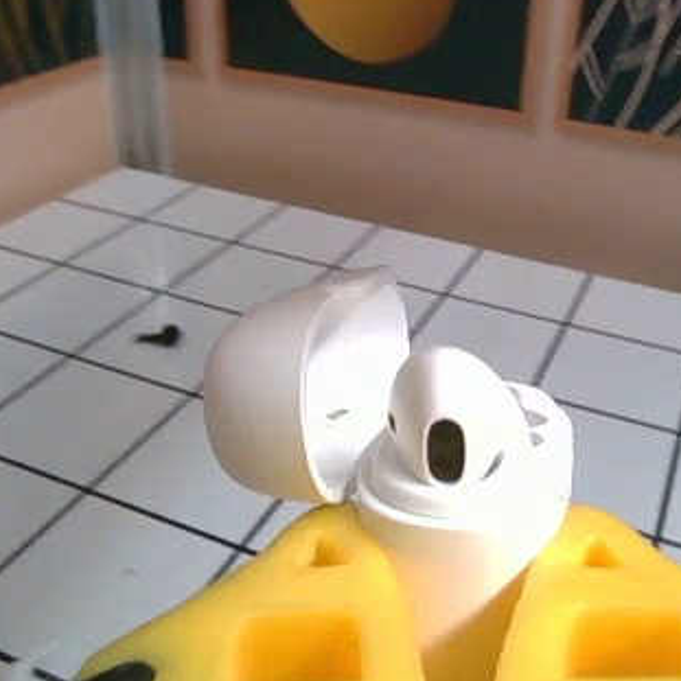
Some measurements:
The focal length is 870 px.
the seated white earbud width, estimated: 1.2 centimeters
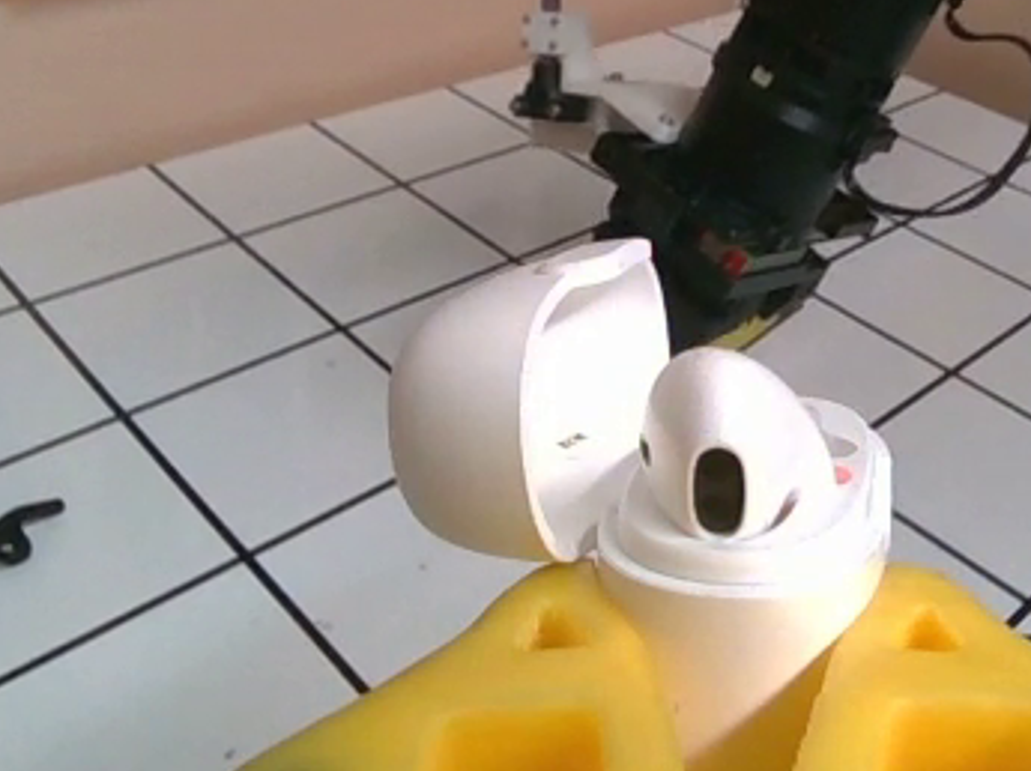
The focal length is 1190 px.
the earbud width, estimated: 1.2 centimeters
